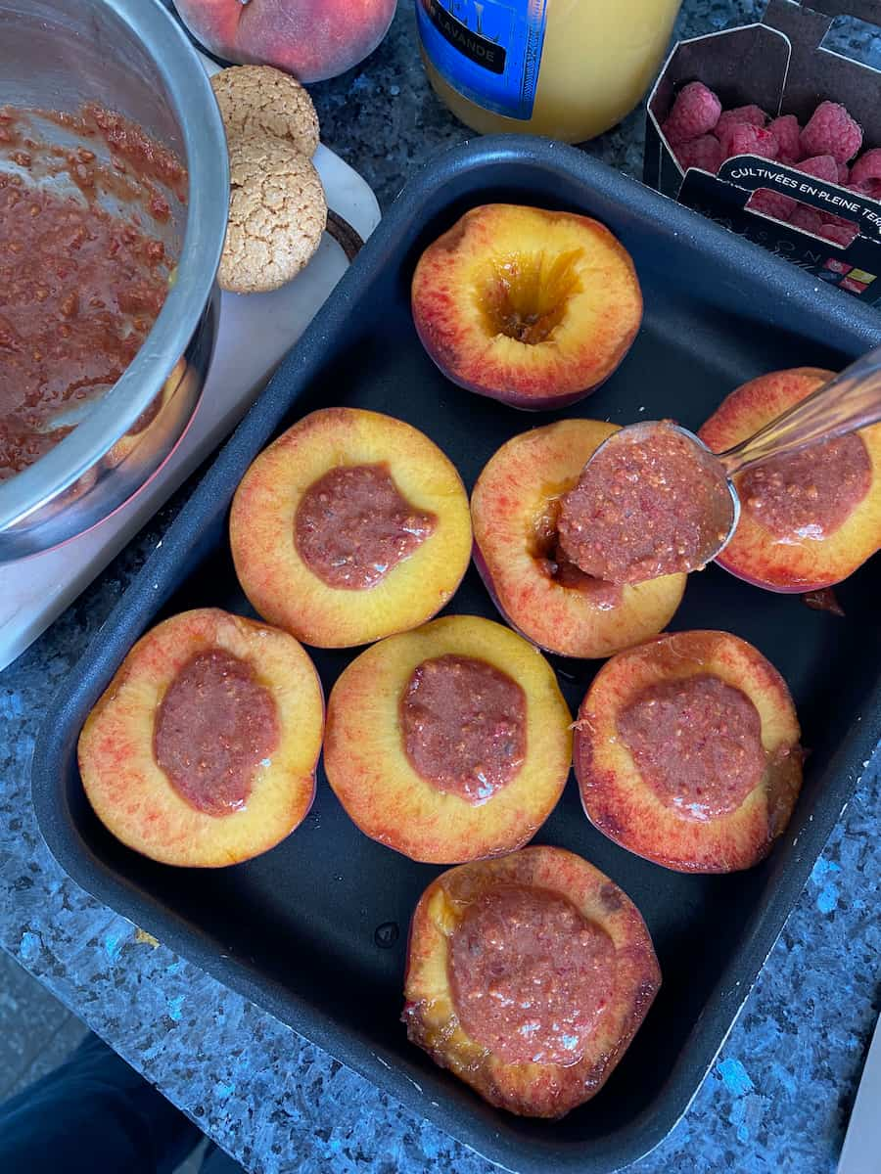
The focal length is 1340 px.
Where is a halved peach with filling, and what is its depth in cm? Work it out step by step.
Pixel: (528, 979)
Edges: (511, 855), (546, 1115)
Size in the image = sqrt((546 - 511)**2 + (1115 - 855)**2) = 262 px
Actual size ~ 7.2 cm
Distance from the camera = focal length * actual size / size in the image = 1340 * 7.2 / 262 = 36.8 cm
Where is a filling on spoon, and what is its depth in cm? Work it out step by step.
Pixel: (645, 507)
Edges: (562, 550), (721, 469)
Size in the image = sqrt((721 - 562)**2 + (550 - 469)**2) = 178 px
Actual size ~ 4.9 cm
Distance from the camera = focal length * actual size / size in the image = 1340 * 4.9 / 178 = 36.9 cm
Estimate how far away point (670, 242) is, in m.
0.38
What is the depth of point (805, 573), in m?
0.38
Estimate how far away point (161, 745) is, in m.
0.36
